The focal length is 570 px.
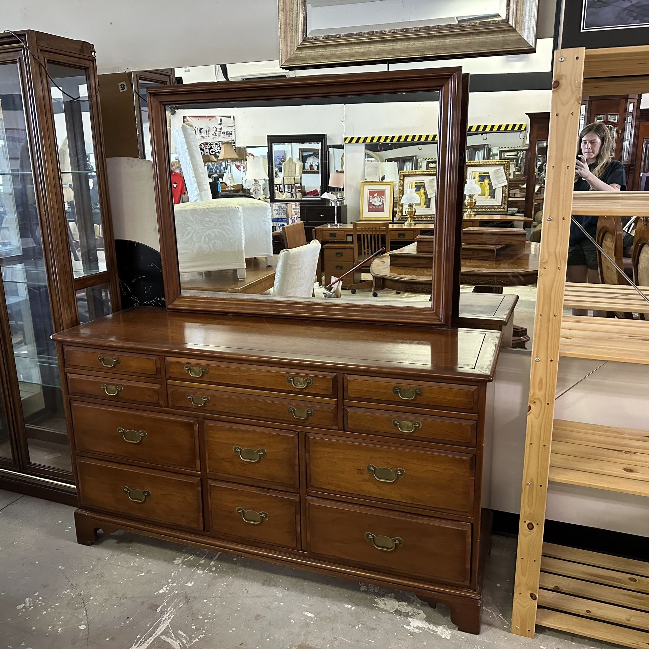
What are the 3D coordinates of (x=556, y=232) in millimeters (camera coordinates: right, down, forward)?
(678, -269, 1667)

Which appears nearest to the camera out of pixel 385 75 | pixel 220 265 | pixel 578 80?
pixel 578 80

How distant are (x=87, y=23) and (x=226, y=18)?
0.72 m

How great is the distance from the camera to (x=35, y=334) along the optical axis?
2.91m

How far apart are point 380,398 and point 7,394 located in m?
1.98

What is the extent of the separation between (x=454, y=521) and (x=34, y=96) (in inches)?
90.5

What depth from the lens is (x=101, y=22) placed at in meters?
2.58

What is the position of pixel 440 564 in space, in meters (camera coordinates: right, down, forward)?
(0.40, 0.83, 1.97)

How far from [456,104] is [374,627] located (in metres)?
1.89

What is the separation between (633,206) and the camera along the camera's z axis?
63.5 inches

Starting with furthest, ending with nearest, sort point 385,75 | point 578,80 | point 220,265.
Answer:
point 220,265 > point 385,75 > point 578,80

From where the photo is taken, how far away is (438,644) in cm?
197

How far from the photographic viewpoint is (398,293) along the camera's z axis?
2.26 meters

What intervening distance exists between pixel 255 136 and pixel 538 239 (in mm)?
1158

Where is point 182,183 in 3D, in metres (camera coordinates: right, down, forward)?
(-0.61, -0.61, 2.45)

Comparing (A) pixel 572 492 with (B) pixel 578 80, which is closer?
(B) pixel 578 80

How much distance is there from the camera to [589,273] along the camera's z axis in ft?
7.04

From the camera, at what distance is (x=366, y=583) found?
2264 millimetres

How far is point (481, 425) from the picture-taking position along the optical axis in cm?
181

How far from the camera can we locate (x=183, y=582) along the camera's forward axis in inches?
90.1

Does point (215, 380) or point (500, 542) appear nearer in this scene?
point (215, 380)

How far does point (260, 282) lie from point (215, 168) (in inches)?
19.9

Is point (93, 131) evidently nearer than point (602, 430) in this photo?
No
